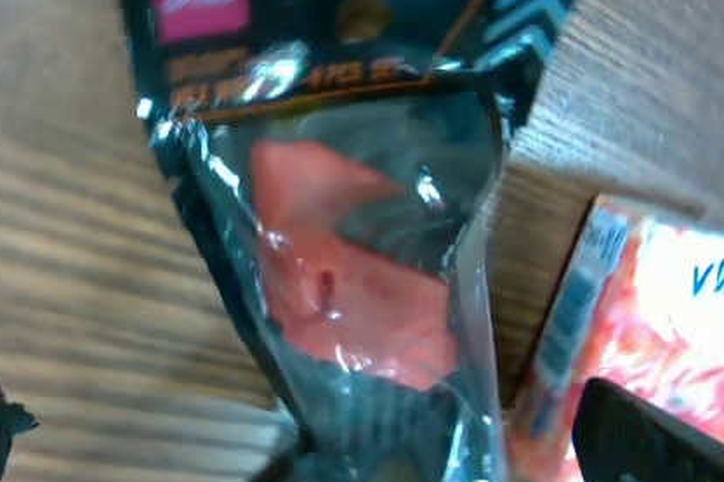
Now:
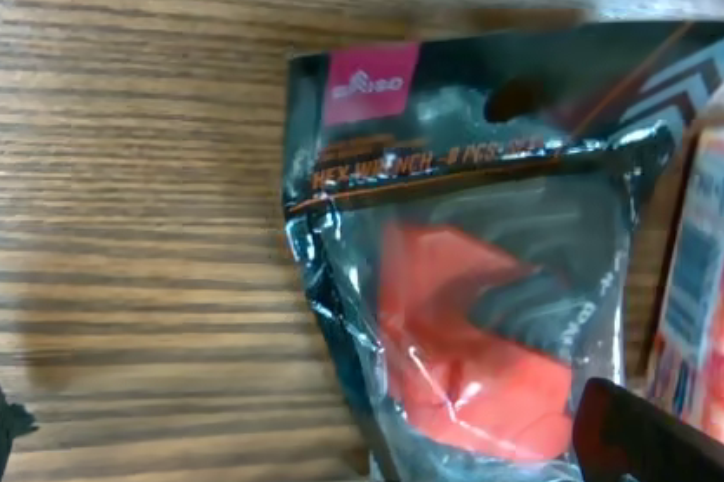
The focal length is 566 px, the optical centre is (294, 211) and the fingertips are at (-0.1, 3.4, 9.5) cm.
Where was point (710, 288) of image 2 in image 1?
[581, 325]
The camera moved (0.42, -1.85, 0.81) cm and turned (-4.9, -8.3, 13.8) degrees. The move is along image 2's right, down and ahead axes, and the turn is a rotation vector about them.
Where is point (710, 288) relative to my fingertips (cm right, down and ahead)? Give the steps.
In image 1: (581, 325)
Lens distortion: small
With the camera's turn undone = (581, 325) rotated by (4.9, 8.3, -13.8) degrees = (705, 196)
Parallax in y = 196 - 288 = -92 px
Pixels from centre = 196 - 211 = -15 px
Depth = (focal length · move down - pixels from centre · move ahead) / parallax = (566 · (-1.85) - (-15) · 0.81) / (-92) = (-1047.1 - (-12.15)) / (-92) = -1034.95 / (-92) = 11.2 cm
Right of the camera ≈ 8.4 cm
Down from the camera ≈ 1.6 cm
From the fingertips = (right, down, depth) - fingertips = (8.4, 1.6, 11.2) - (-0.1, 3.4, 9.5) = (8.5, -1.8, 1.7) cm
Would the fingertips close on that exact spot? no
